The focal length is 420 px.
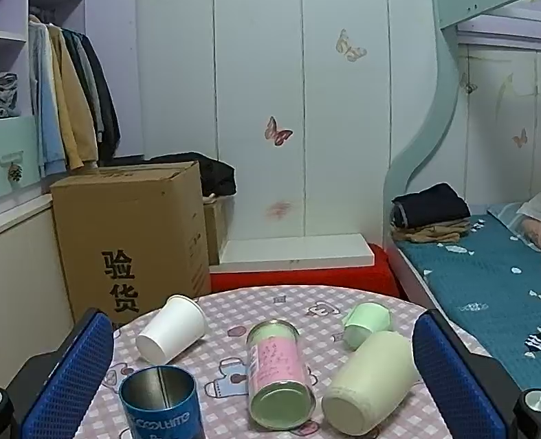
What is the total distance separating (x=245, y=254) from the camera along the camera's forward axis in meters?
1.824

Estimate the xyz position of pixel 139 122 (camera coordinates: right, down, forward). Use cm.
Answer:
(-59.1, -43.4, 181.6)

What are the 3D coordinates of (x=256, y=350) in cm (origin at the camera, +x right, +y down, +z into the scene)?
(-1.6, 14.9, 46.8)

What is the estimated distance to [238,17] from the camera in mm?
1749

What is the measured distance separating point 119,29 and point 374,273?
1.520 m

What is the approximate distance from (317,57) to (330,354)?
1.542 m

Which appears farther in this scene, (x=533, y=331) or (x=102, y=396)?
(x=533, y=331)

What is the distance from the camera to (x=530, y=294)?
1180 mm

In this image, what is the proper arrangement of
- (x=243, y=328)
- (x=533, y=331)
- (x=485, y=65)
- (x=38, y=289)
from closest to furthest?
(x=243, y=328)
(x=533, y=331)
(x=38, y=289)
(x=485, y=65)

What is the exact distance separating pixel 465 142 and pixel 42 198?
183.6 cm

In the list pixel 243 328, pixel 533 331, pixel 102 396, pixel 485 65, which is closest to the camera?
pixel 102 396

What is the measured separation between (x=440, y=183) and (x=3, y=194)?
1.768 metres

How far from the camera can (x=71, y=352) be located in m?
0.092

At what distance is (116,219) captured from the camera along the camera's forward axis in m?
1.248

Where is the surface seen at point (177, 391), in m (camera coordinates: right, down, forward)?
(-0.078, 0.149, 0.338)

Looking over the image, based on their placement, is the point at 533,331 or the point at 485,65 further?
the point at 485,65

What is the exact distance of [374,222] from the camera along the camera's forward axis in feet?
6.550

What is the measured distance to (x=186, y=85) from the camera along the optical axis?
1.831 meters

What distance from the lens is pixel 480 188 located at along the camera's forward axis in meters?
1.928

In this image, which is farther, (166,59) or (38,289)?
(166,59)

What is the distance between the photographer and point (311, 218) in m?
1.995

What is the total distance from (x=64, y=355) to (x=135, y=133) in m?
1.870

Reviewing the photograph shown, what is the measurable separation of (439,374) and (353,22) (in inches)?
75.58
